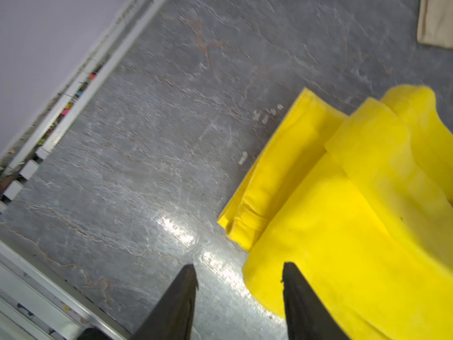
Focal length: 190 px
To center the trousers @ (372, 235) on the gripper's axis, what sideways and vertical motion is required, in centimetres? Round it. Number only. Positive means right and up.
(11, -3)
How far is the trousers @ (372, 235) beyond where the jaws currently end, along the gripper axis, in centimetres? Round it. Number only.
6
